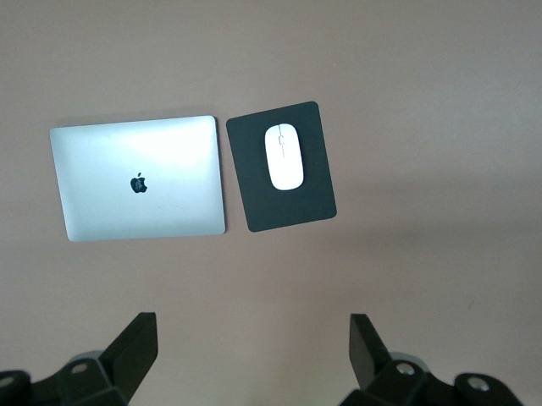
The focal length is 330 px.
Give the two-axis move, ignoring depth, that centers the gripper on the mouse.
Answer: Move the gripper 29 mm to the right and 113 mm up.
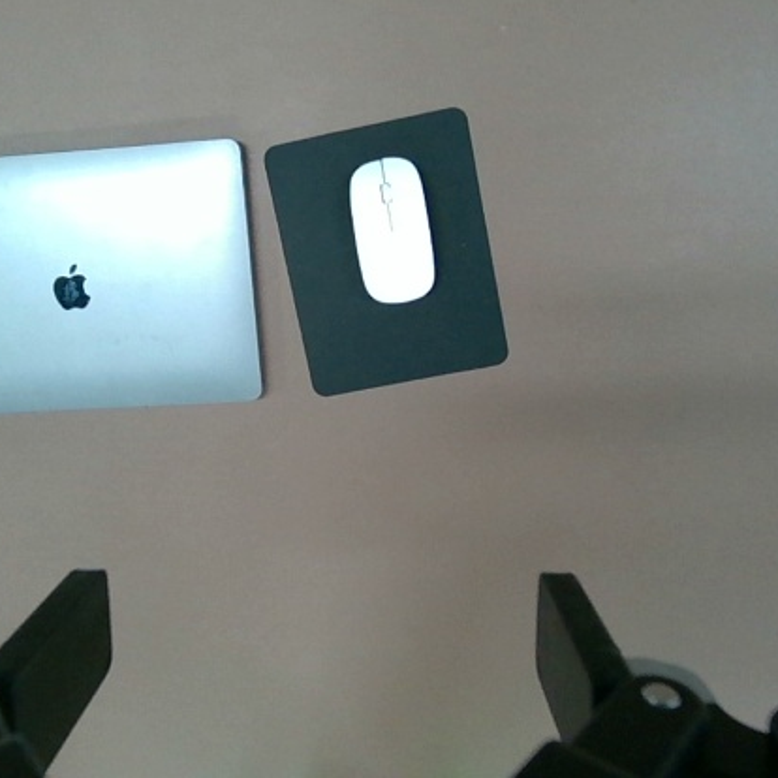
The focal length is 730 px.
Give the two-axis move, ignoring depth, that centers the gripper on the mouse.
Answer: Move the gripper 29 mm to the right and 108 mm up.
